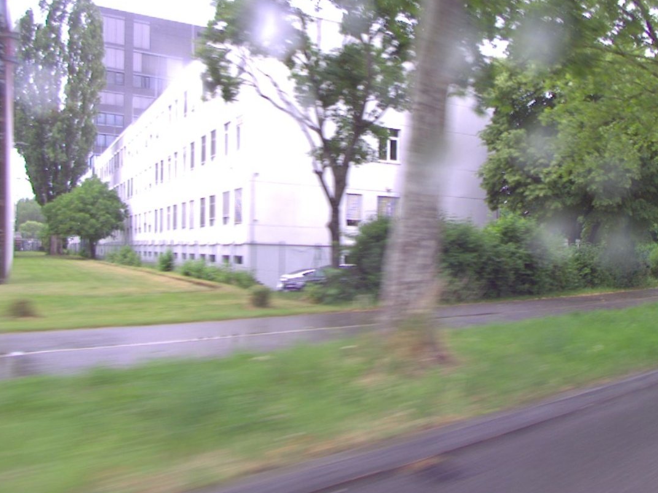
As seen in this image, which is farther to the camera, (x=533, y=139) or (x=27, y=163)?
(x=27, y=163)

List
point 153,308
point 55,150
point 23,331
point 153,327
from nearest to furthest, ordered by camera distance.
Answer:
point 23,331 → point 153,327 → point 153,308 → point 55,150

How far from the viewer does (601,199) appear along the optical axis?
29.0 metres

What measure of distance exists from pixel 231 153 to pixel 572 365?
28.9m

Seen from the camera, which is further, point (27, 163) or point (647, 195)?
point (27, 163)

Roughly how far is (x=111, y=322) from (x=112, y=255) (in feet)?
130

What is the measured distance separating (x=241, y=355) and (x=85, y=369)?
1.82m

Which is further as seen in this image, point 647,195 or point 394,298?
point 647,195

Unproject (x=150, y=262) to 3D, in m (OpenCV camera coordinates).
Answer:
(-10.88, 0.94, 37.43)

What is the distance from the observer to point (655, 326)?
11.9 meters

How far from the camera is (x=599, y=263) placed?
94.8 feet

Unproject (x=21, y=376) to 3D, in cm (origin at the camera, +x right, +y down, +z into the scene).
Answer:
(-345, 140, 688)

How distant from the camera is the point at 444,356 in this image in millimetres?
7848

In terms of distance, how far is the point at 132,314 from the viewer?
13.2 metres

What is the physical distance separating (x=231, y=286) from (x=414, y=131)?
13.7 m

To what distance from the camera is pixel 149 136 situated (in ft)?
186

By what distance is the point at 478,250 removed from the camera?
20.3m

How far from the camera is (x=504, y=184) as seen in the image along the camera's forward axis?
110 feet

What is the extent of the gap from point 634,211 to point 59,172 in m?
60.4

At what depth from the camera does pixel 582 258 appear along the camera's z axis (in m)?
28.9

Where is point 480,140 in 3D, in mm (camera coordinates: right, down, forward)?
(9713, -6544, 39128)

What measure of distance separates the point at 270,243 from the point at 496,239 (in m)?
14.4

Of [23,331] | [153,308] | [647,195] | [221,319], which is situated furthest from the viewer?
[647,195]
